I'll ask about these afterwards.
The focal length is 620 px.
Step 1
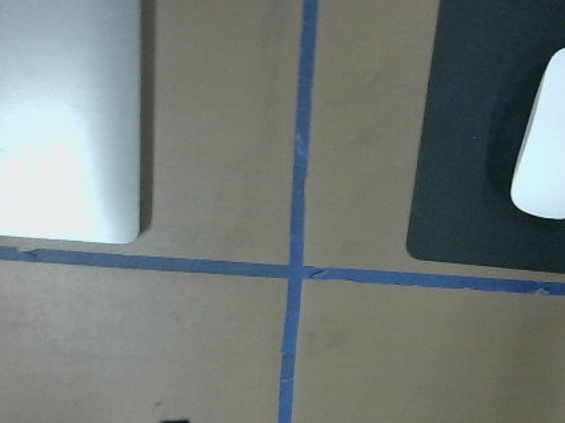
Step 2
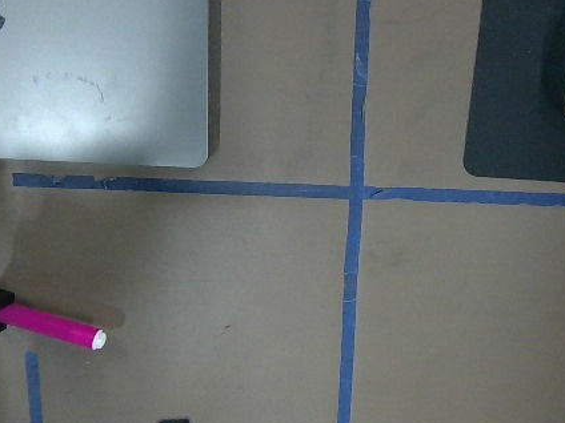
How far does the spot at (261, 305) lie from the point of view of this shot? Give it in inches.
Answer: 18.7 in, roughly.
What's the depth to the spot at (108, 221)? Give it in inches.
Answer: 18.4 in, roughly.
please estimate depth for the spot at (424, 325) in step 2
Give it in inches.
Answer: Somewhere near 18.4 in.
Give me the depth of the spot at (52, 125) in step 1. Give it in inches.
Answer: Close to 16.2 in.
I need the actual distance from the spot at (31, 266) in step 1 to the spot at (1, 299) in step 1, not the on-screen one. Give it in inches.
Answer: Around 1.3 in.
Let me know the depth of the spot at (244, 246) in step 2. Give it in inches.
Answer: Estimated at 18.3 in.
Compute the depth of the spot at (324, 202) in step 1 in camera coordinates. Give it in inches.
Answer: That's 16.6 in.
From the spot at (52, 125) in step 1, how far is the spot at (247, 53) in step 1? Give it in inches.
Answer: I'd say 5.3 in.
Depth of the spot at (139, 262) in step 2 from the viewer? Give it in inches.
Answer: Roughly 18.7 in.
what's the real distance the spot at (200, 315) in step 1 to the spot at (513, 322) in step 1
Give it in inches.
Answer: Roughly 8.9 in.
